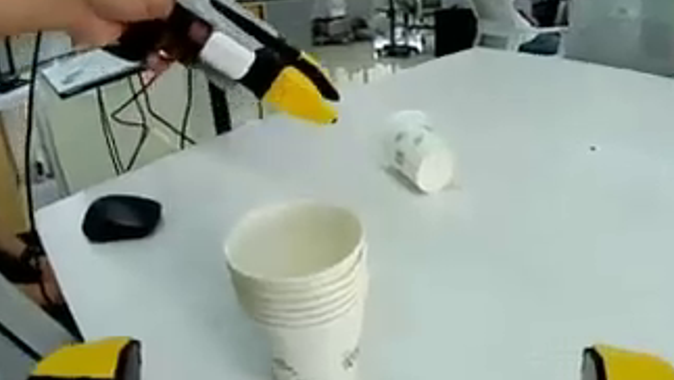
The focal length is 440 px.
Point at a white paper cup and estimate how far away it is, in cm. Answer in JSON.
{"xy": [418, 153], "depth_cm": 46.9}
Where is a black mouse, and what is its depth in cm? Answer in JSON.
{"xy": [115, 218], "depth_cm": 42.1}
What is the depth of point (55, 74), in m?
0.622
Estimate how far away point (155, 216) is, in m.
0.443
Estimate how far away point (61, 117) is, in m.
1.545
